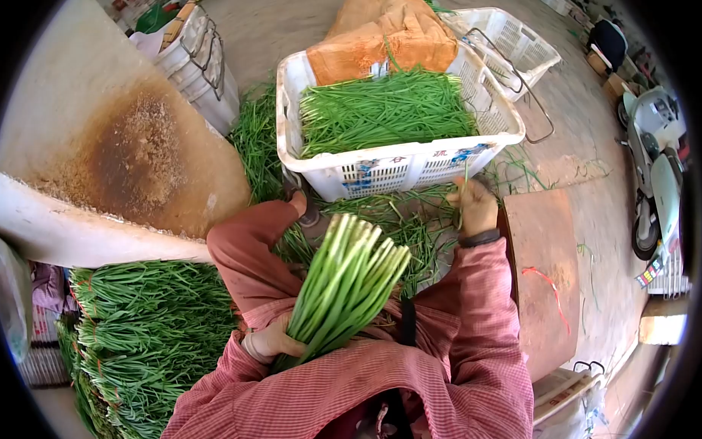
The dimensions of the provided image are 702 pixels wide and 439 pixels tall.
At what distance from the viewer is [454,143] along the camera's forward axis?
0.51 metres

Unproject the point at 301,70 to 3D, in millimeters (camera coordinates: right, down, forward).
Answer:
(-167, -520, 676)

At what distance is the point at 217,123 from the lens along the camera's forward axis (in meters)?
0.79

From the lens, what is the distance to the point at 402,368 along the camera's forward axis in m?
0.19

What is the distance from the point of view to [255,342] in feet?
0.91

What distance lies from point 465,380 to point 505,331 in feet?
0.31

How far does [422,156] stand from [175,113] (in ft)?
2.08

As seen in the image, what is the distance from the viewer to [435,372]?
0.689 feet

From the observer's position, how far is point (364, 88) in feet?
2.43

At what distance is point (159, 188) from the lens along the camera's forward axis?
0.34 m

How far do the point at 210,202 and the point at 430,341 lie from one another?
1.977ft

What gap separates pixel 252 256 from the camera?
0.44m

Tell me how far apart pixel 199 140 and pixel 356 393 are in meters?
0.66

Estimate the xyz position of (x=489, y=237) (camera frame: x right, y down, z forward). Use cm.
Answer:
(20.2, 2.5, 29.6)

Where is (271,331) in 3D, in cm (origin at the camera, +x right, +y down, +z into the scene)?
(-11.0, 15.6, 28.4)

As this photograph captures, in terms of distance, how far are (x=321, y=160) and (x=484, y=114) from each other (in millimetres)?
610

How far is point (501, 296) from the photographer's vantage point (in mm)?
281

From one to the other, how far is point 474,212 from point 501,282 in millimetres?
115
